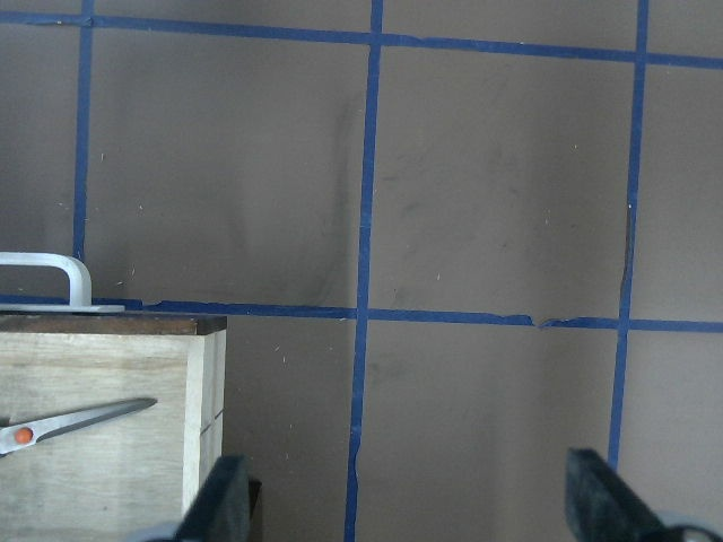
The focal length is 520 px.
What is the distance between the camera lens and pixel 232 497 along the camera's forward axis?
0.129 metres

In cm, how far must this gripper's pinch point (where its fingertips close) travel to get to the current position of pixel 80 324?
19.8

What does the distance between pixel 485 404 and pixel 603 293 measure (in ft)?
0.480

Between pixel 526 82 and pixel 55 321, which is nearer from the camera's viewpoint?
pixel 55 321

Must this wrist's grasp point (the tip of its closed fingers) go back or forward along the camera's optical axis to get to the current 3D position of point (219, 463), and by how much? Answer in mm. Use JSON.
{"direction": "back", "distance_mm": 21}

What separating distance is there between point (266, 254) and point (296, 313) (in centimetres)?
5.7

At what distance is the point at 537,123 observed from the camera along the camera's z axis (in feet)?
1.501

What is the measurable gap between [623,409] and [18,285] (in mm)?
543

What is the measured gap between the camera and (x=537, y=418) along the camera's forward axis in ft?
1.557

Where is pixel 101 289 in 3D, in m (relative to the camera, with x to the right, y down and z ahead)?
(-0.224, 0.014, 0.448)

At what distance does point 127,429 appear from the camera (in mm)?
337

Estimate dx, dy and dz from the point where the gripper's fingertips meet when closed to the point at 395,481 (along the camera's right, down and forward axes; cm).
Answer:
(1.7, 13.0, 31.1)

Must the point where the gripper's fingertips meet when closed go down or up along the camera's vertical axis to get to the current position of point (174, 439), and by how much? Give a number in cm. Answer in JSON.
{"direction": "down", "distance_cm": 5.0}

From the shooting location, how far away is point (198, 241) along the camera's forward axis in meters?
0.449

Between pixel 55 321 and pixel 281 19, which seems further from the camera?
pixel 281 19

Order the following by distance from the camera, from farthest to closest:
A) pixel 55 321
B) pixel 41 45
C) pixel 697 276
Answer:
pixel 697 276 → pixel 41 45 → pixel 55 321

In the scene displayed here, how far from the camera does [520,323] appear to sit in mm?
468

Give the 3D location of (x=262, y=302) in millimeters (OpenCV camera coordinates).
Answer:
(-87, 25, 455)

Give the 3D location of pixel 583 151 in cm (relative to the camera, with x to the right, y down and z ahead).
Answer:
(19.4, -10.7, 46.1)

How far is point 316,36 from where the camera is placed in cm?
44.2

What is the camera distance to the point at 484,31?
17.70 inches

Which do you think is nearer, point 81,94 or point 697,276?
point 81,94

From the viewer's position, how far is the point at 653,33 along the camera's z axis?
45.8 centimetres

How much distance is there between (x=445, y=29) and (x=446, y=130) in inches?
3.34

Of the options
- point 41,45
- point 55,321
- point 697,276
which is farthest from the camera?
point 697,276

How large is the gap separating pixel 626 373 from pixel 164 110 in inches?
18.40

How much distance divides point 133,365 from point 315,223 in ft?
0.616
